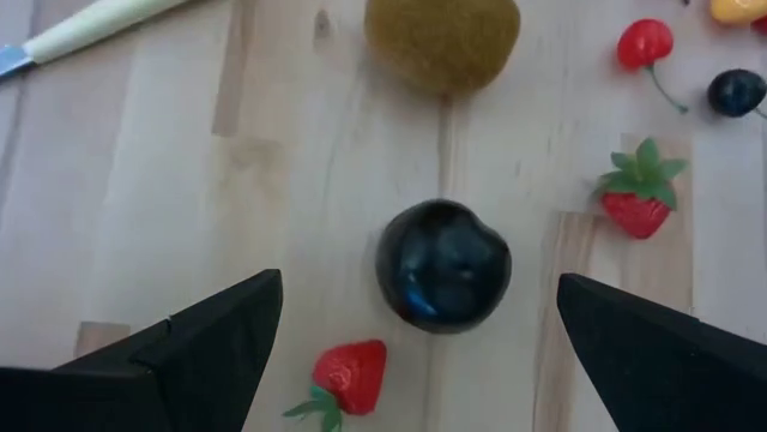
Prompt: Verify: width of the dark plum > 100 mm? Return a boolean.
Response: false

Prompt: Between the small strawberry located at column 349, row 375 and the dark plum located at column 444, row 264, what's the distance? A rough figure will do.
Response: 62 mm

